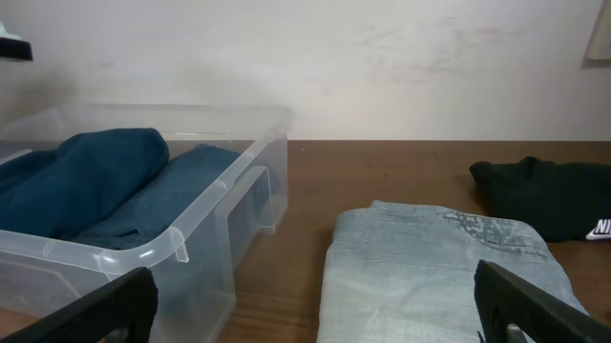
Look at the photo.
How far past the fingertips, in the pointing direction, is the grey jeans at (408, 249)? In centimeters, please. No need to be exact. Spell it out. Fifteen centimetres
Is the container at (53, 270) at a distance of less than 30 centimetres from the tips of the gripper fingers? Yes
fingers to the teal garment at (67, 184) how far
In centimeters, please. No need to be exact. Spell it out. Thirty-six centimetres
